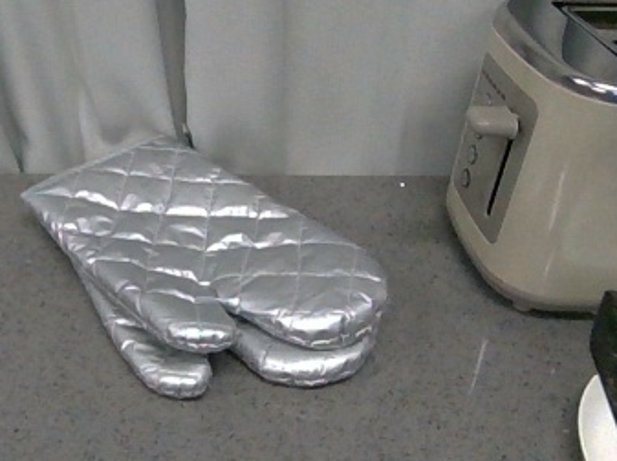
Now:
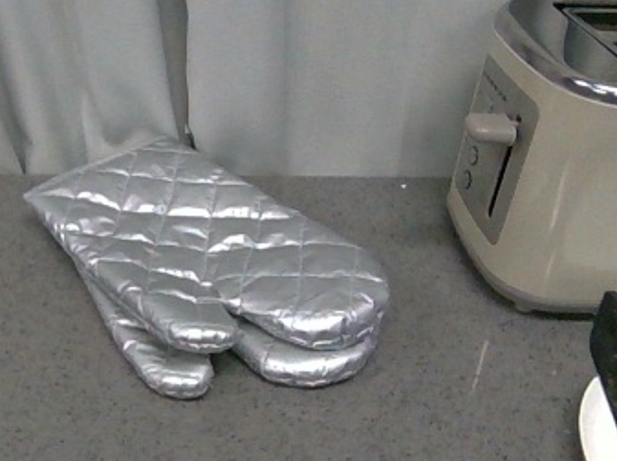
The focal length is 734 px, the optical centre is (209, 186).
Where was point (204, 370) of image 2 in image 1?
[202, 370]
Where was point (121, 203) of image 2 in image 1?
[119, 203]
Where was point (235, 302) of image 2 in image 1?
[233, 302]
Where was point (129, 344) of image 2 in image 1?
[127, 344]
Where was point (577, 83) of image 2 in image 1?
[576, 81]
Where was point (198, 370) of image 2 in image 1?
[196, 370]
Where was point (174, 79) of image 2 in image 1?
[172, 78]
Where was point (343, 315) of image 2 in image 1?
[341, 314]
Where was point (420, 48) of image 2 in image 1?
[418, 47]
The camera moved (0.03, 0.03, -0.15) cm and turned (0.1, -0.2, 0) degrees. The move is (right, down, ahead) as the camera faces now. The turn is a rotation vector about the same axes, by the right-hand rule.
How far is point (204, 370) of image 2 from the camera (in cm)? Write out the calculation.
In image 1: (202, 370)
Lens distortion: small
Without the rotation = (202, 370) rotated by (-0.1, 0.2, 0) degrees = (205, 371)
Disparity in x = 205 − 204 = 1 px, too small to triangulate
Depth ≈ 45.3 cm
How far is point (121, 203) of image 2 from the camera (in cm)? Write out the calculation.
In image 1: (119, 203)
Lens distortion: small
Without the rotation = (119, 203) rotated by (-0.1, 0.2, 0) degrees = (122, 204)
Disparity in x = 122 − 121 = 1 px, too small to triangulate
Depth ≈ 57.1 cm
